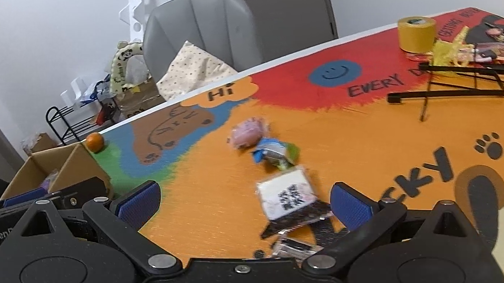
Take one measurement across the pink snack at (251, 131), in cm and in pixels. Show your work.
Physical size ≈ 5.3 cm
Endpoints: (229, 143), (265, 125)
Size in the image = √((265 - 229)² + (143 - 125)²) = 40 px
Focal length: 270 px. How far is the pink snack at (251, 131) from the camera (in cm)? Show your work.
Depth = focal length · physical size / size in the image = 270 · 5.3 / 40 = 35.8 cm
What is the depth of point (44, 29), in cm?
165.7
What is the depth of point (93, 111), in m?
2.05
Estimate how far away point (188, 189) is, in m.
0.33
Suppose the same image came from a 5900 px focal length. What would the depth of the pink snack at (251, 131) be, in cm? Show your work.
Depth = focal length · physical size / size in the image = 5900 · 5.3 / 40 = 781.8 cm
